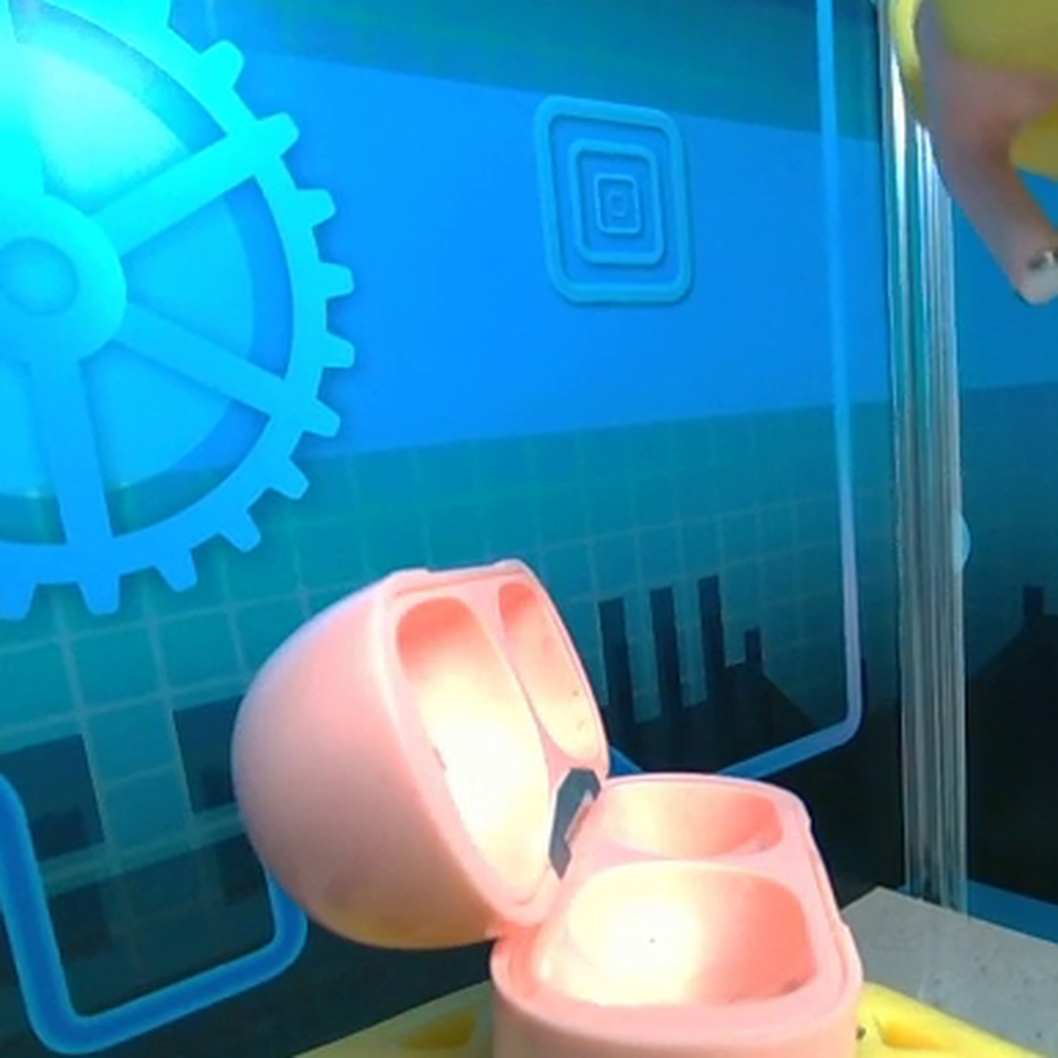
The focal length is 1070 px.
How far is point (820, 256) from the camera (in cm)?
76.9
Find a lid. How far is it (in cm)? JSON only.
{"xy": [434, 670], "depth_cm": 7.4}
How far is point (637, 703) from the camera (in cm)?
70.3
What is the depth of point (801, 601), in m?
0.80
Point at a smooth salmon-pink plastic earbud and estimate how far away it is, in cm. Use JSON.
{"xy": [977, 108], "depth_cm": 11.0}
